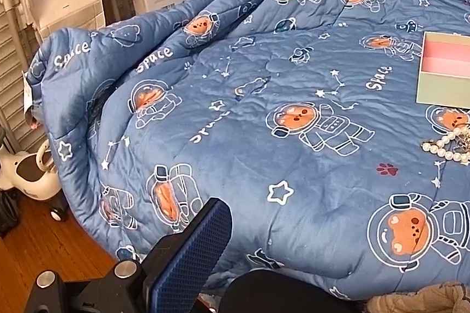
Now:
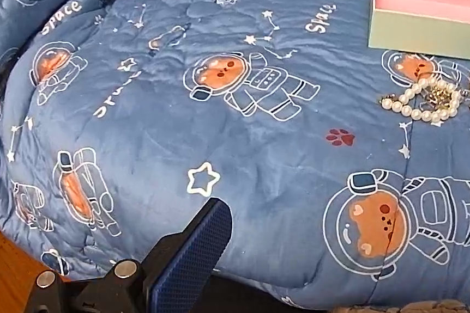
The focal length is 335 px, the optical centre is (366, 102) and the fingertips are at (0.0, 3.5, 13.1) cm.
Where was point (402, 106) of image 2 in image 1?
[438, 149]
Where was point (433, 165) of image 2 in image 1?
[458, 193]
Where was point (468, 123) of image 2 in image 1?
out of view
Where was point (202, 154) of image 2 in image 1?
[281, 176]
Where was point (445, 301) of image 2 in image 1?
[449, 283]
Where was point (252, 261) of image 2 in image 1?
[311, 254]
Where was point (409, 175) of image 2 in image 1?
[437, 198]
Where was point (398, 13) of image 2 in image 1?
[441, 75]
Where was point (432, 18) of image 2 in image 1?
[469, 79]
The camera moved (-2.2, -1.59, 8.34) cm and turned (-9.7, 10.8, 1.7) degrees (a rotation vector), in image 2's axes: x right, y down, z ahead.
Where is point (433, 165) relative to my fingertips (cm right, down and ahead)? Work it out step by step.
Same point in image 1: (458, 193)
Lens distortion: too large to triangulate
Depth by eye ≈ 25.6 cm
Right of the camera ≈ 5.3 cm
Down from the camera ≈ 5.0 cm
Offset = (right, down, depth) - fingertips = (5.3, 5.0, 25.6) - (0.0, 3.5, 13.1) = (5.3, 1.5, 12.5) cm
Between the fingers? no
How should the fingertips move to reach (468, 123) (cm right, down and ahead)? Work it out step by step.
Same point in image 1: out of view, so can't triangulate
Depth by eye ≈ 30.1 cm
Right of the camera ≈ 9.4 cm
Down from the camera ≈ 2.0 cm
Offset = (right, down, depth) - fingertips = (9.4, 2.0, 30.1) - (0.0, 3.5, 13.1) = (9.4, -1.5, 17.0) cm
Between the fingers? no
